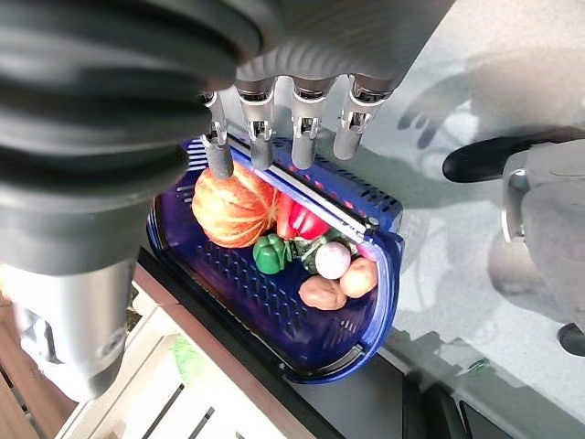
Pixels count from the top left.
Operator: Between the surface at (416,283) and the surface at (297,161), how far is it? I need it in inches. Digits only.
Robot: 24.0
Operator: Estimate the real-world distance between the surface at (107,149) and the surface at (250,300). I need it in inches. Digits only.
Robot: 21.0
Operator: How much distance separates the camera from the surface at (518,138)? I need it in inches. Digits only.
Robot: 19.9
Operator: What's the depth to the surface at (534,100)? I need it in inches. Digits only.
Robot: 18.9
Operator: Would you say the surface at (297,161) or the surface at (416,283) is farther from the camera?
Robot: surface at (416,283)
